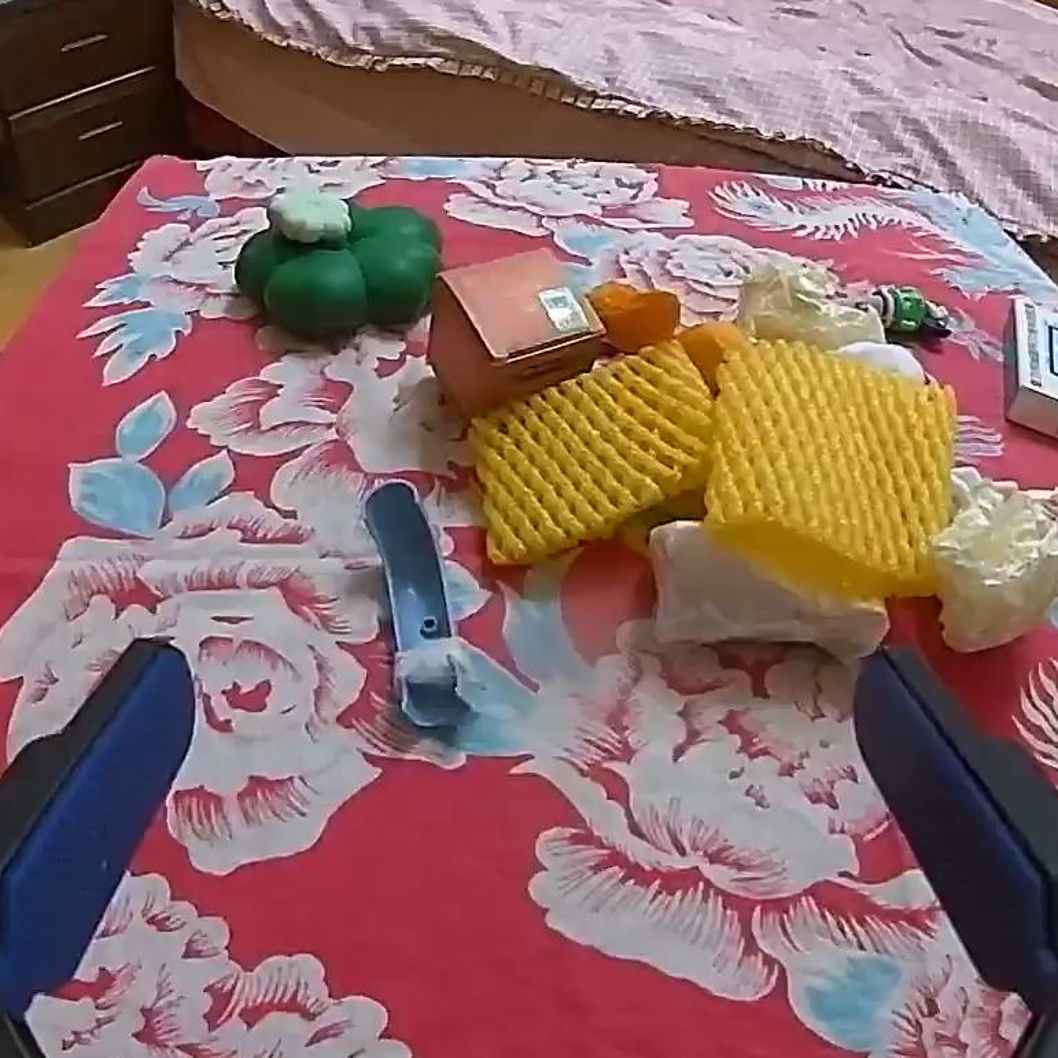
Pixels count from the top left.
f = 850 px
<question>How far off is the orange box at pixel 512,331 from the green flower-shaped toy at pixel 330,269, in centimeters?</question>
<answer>~10.8cm.</answer>
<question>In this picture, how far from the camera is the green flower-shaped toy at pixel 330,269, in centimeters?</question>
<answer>~34.2cm.</answer>
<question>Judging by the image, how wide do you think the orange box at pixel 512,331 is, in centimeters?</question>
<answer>~5.7cm.</answer>
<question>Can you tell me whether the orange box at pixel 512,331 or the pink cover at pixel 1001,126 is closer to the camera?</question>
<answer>The orange box.</answer>
